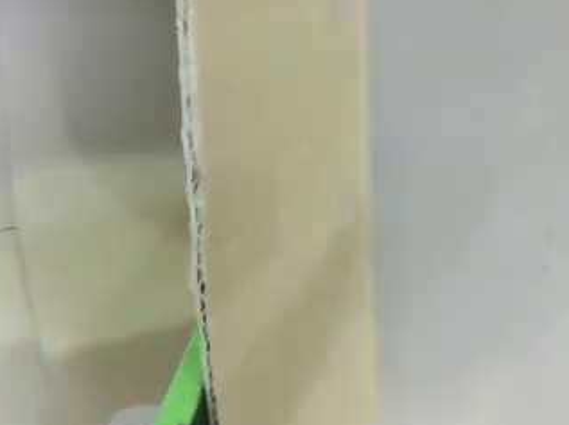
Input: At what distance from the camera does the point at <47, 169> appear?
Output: Roughly 28.8 cm.
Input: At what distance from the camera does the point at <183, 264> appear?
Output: Roughly 32.4 cm.
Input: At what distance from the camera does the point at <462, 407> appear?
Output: Roughly 42.8 cm.
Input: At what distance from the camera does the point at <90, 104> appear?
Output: Roughly 28.8 cm.
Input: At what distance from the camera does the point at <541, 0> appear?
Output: Roughly 36.8 cm.
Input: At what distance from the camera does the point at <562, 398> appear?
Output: Roughly 47.0 cm.
